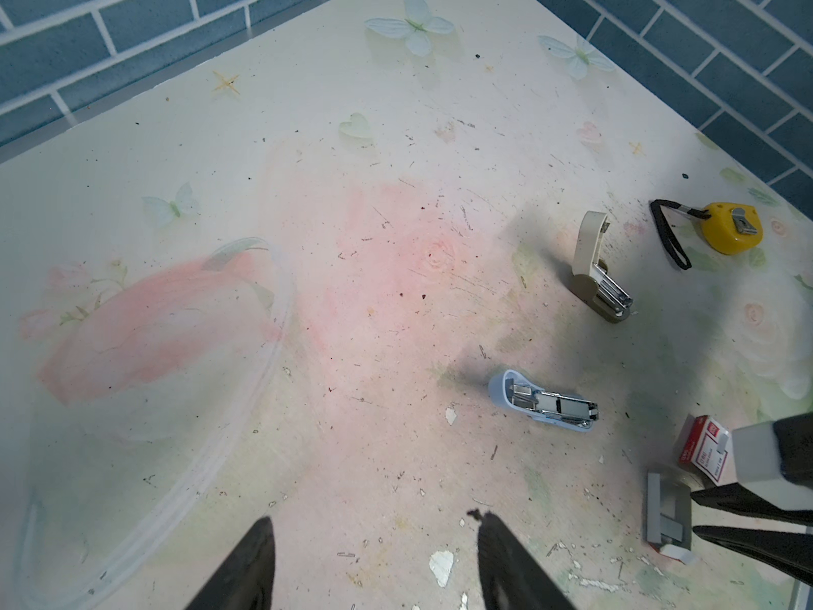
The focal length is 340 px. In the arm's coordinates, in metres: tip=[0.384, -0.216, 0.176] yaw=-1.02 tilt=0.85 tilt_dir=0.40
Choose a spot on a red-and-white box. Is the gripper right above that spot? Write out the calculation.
Red-and-white box: pixel (704, 452)
Going straight down, the gripper lands at: (331, 499)
Gap right in the picture ≈ 0.323 m
Gap up in the picture ≈ 0.031 m
Picture right, in the arm's axes = (cos(yaw), sin(yaw)) = (cos(-1.02), sin(-1.02)) = (0.523, -0.852)
Picture up, in the arm's axes = (-sin(yaw), cos(yaw)) = (0.852, 0.523)
Move = gap right × picture right + gap up × picture up = 0.323 × (0.523, -0.852) + 0.031 × (0.852, 0.523) = (0.195, -0.259) m
Goal = tip + move = (0.384, -0.216) + (0.195, -0.259) = (0.579, -0.475) m
Length of the move = √(0.195² + (-0.259)²) = 0.324 m
Lined up (within 0.02 m)? 0.324 ≥ 0.02, so no
